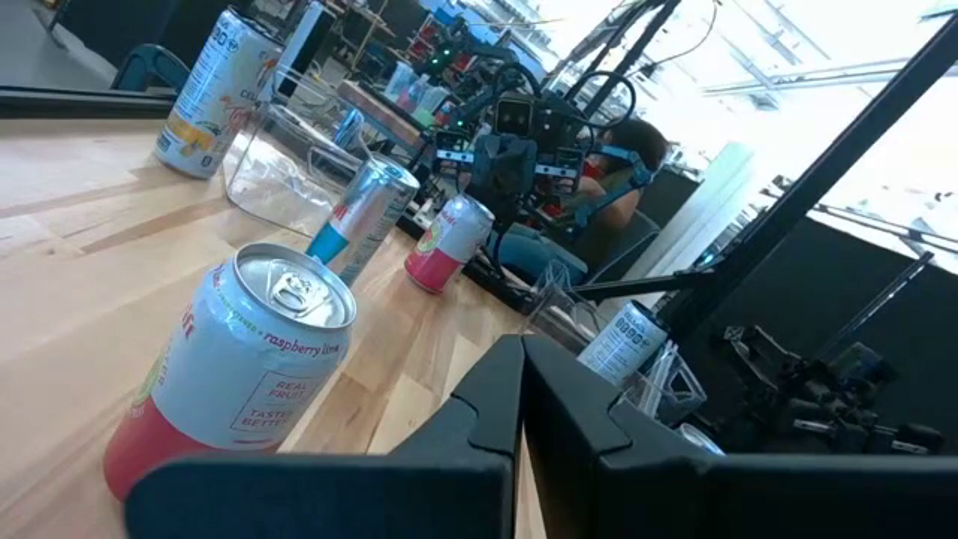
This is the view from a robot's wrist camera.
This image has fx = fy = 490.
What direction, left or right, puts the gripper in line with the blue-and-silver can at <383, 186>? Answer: Confirmed: left.
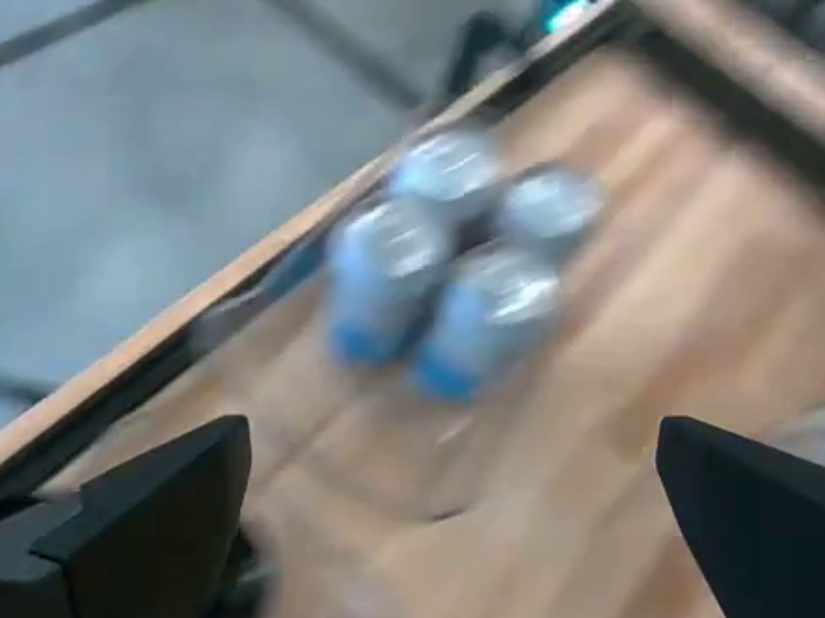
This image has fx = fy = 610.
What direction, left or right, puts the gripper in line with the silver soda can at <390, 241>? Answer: Confirmed: left.
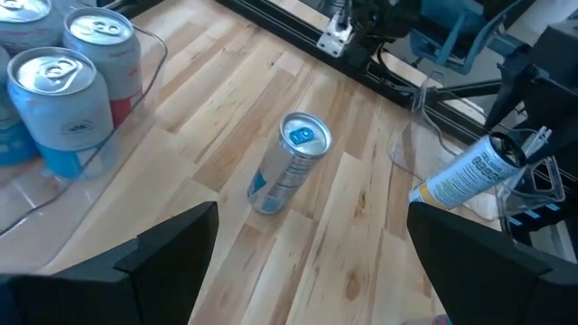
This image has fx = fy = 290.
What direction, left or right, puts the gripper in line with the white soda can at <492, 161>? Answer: Confirmed: right.
